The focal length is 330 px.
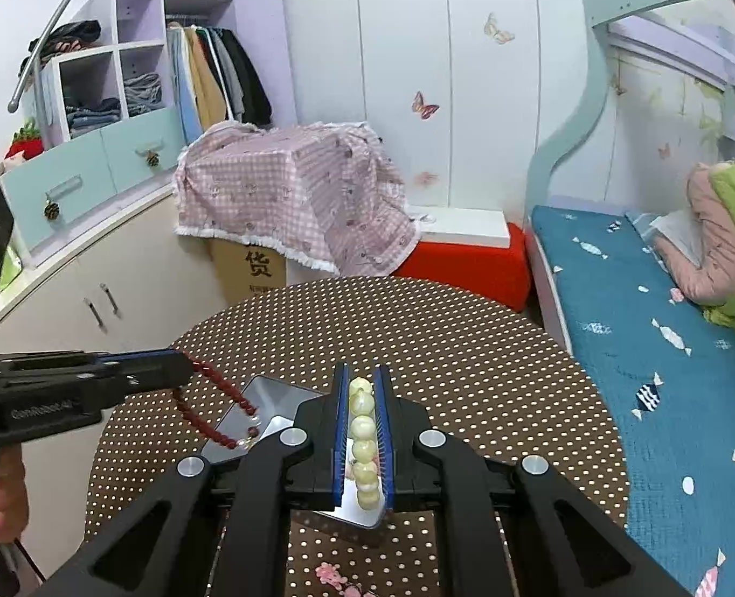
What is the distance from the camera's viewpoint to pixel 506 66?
1068 millimetres

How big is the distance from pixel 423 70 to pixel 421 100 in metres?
0.144

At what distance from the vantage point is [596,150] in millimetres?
1138

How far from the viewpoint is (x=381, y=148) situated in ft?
4.140

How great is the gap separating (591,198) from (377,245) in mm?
1061

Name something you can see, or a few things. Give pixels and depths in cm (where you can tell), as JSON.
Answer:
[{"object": "red bracelet", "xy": [214, 403]}, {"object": "box", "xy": [279, 403], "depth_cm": 28.9}, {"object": "pale yellow bead bracelet", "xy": [362, 441]}, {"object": "bed", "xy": [684, 371]}]

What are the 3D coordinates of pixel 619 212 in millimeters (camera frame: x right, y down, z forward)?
(1248, -414, 1253)

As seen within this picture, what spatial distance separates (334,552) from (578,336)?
31.14 inches

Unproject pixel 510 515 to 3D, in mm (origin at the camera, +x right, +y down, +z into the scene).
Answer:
(36, 54, 65)

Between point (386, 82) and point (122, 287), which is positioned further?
point (386, 82)

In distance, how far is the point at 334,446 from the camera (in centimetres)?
8.2

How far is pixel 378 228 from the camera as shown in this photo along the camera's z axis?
1.326m

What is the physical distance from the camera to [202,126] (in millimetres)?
1011

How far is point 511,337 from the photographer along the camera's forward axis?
378mm

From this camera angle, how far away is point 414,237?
4.382ft

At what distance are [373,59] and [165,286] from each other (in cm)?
126.3

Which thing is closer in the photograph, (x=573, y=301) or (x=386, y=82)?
(x=573, y=301)

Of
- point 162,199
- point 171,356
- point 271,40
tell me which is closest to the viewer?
point 171,356
